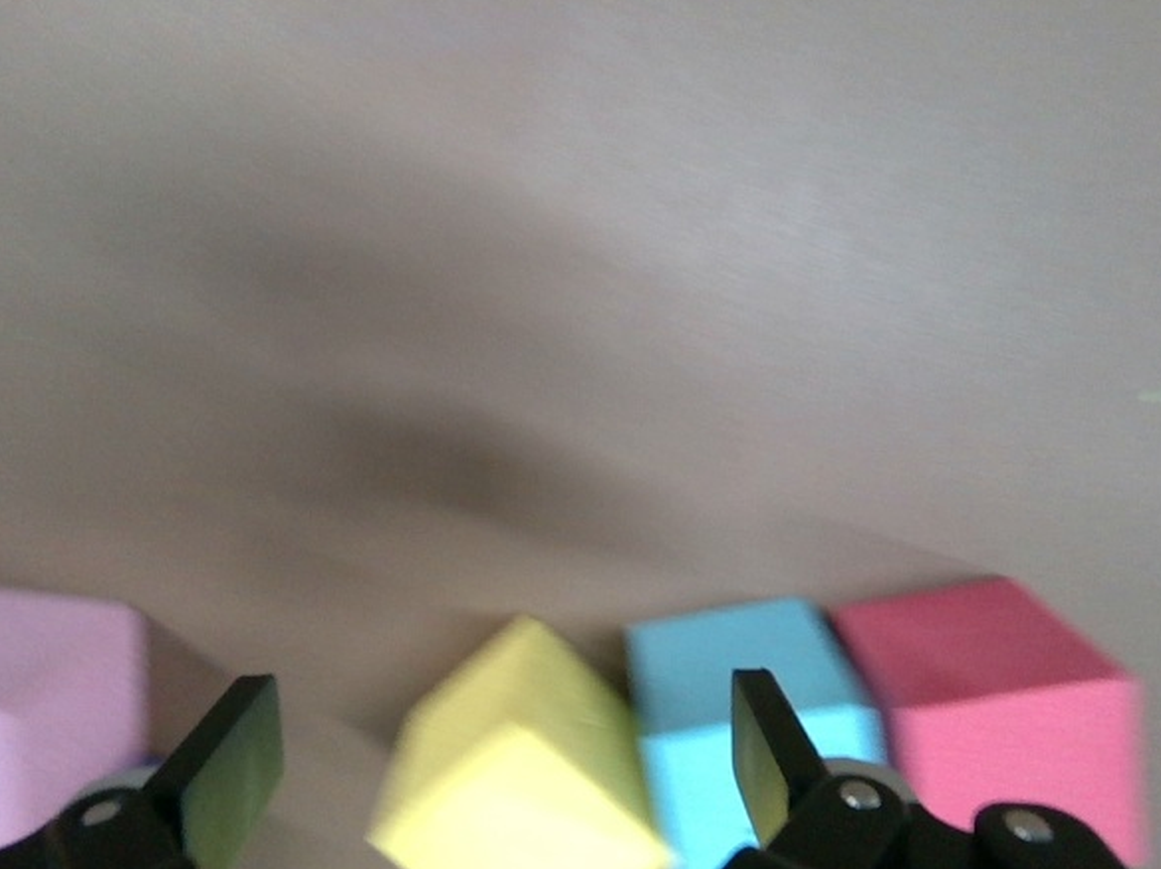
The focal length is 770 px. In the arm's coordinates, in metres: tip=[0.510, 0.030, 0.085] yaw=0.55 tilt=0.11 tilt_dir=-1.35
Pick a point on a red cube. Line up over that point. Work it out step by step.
Red cube: pixel (991, 707)
Where the gripper would land: (532, 522)
Offset right in the image: about 0.124 m
Offset up in the image: about -0.030 m
Image right, in the arm's axes = (cos(yaw), sin(yaw)) = (cos(0.55), sin(0.55)) = (0.853, 0.523)
Image up, in the arm's axes = (-sin(yaw), cos(yaw)) = (-0.523, 0.853)
Move = offset right * image right + offset up * image up = 0.124 * (0.853, 0.523) + (-0.030) * (-0.523, 0.853) = (0.121, 0.039) m
Goal = tip + move = (0.510, 0.030) + (0.121, 0.039) = (0.631, 0.069) m
Distance to move = sqrt(0.121^2 + 0.039^2) = 0.127 m
Lined up to begin with (within 0.02 m)? 0.127 >= 0.02, so no
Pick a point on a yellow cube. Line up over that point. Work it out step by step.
Yellow cube: pixel (516, 766)
Where the gripper would land: (532, 522)
Offset right in the image: about -0.002 m
Offset up in the image: about -0.048 m
Image right, in the arm's axes = (cos(yaw), sin(yaw)) = (cos(0.55), sin(0.55)) = (0.853, 0.523)
Image up, in the arm's axes = (-sin(yaw), cos(yaw)) = (-0.523, 0.853)
Move = offset right * image right + offset up * image up = -0.002 * (0.853, 0.523) + (-0.048) * (-0.523, 0.853) = (0.023, -0.042) m
Goal = tip + move = (0.510, 0.030) + (0.023, -0.042) = (0.533, -0.012) m
Distance to move = sqrt(0.023^2 + (-0.042)^2) = 0.048 m
Lined up to begin with (within 0.02 m)? 0.048 >= 0.02, so no
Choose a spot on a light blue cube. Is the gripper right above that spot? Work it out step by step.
Light blue cube: pixel (717, 649)
Where the gripper would land: (532, 522)
Offset right in the image: about 0.058 m
Offset up in the image: about -0.034 m
Image right, in the arm's axes = (cos(yaw), sin(yaw)) = (cos(0.55), sin(0.55)) = (0.853, 0.523)
Image up, in the arm's axes = (-sin(yaw), cos(yaw)) = (-0.523, 0.853)
Move = offset right * image right + offset up * image up = 0.058 * (0.853, 0.523) + (-0.034) * (-0.523, 0.853) = (0.067, 0.001) m
Goal = tip + move = (0.510, 0.030) + (0.067, 0.001) = (0.577, 0.031) m
Distance to move = sqrt(0.067^2 + 0.001^2) = 0.067 m
Lined up (within 0.02 m)? 0.067 >= 0.02, so no
